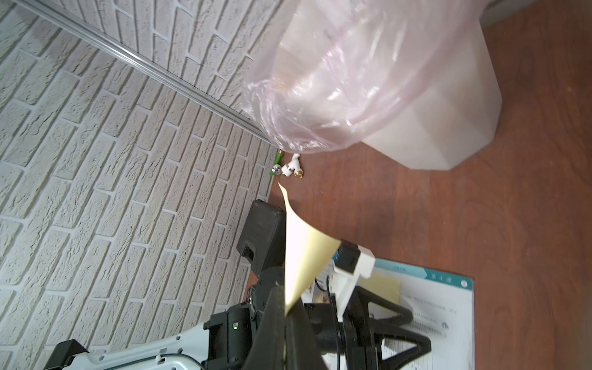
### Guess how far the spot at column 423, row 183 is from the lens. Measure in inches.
roughly 14.2 in

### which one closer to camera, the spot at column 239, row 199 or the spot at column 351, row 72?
the spot at column 351, row 72

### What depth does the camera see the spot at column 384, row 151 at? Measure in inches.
roughly 12.0 in

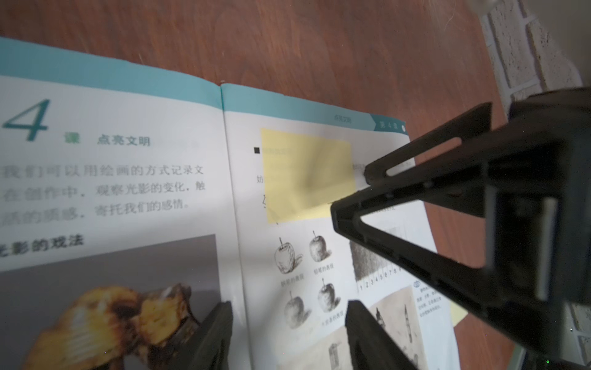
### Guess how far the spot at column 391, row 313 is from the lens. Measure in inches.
roughly 6.3 in

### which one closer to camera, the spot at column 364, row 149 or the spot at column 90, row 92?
the spot at column 90, row 92

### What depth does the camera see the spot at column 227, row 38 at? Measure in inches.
roughly 4.8 in

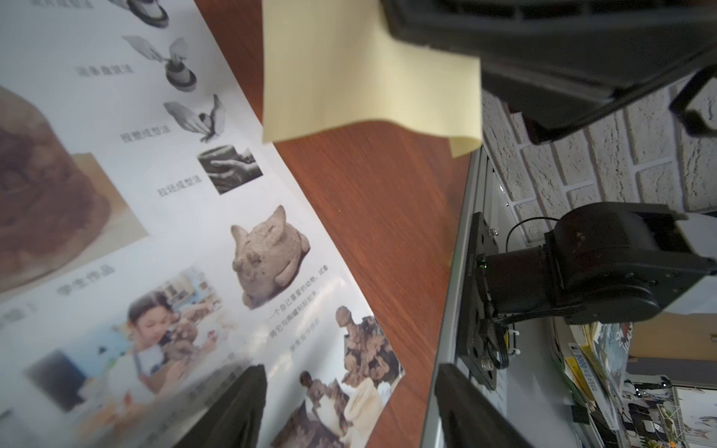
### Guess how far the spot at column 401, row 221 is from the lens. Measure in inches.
roughly 7.6 in

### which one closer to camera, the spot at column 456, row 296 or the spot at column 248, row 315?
the spot at column 248, row 315

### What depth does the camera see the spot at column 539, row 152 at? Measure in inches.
roughly 17.4 in

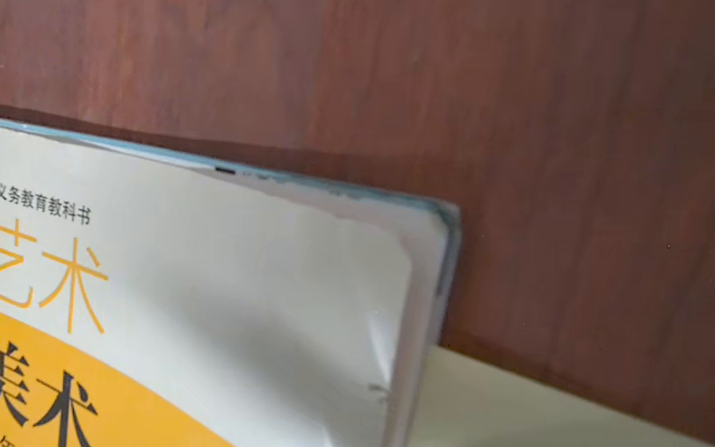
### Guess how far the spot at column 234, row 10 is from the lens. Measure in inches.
roughly 4.6 in

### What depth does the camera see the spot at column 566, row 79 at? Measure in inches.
roughly 4.0 in

